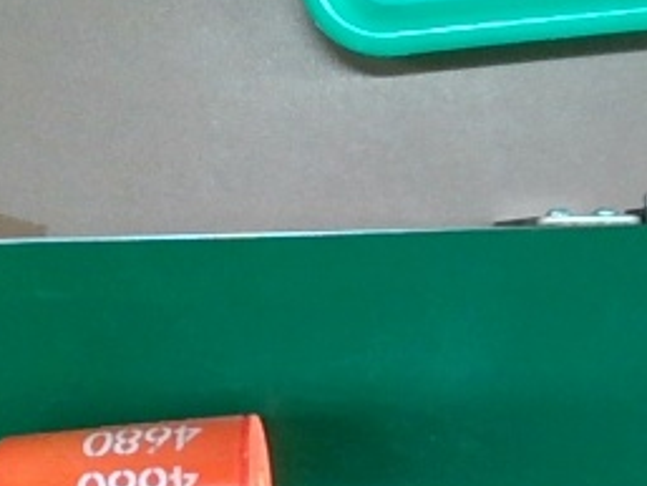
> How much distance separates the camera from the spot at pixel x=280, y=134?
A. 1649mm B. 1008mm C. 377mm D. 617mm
C.
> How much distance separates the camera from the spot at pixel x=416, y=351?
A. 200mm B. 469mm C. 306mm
C.
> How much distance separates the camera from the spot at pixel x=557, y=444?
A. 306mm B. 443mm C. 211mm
A.
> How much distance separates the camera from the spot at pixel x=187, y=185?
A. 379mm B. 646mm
A.
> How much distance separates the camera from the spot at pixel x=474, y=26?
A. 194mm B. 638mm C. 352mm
C.
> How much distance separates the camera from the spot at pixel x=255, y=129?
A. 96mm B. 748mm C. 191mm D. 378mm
D.
